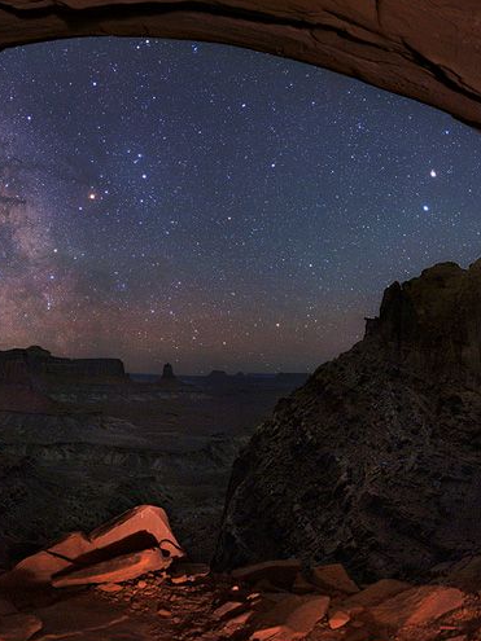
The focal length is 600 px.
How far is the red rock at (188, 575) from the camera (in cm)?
445.9
